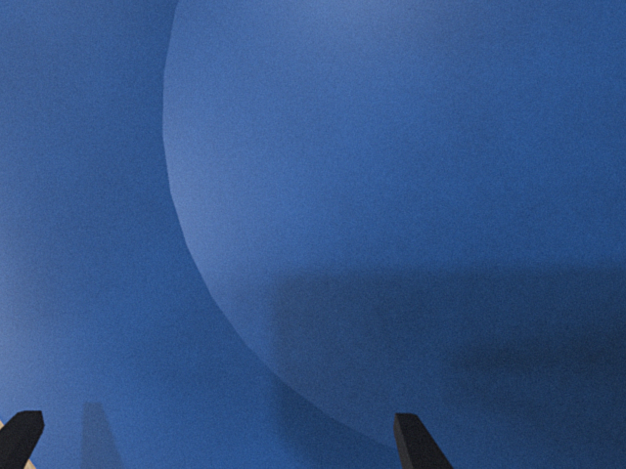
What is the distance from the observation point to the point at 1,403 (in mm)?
104

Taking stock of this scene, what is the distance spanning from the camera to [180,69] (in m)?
0.098

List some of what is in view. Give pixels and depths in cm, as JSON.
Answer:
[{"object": "plate", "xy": [312, 225], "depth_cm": 10.1}]

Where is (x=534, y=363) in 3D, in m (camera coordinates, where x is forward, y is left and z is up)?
(0.099, -0.041, -0.024)

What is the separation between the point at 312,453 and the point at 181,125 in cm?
7.1

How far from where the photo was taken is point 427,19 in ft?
0.296

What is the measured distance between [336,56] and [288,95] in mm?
11

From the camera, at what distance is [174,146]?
4.00 inches

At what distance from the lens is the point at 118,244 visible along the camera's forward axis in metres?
0.103

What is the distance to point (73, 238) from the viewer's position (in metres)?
0.102

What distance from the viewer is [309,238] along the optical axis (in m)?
0.101

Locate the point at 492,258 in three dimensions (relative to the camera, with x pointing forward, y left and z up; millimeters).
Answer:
(97, -32, -4)

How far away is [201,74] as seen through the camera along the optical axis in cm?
9.8

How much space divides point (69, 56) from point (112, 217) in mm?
31

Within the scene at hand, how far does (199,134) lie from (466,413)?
7.5 cm
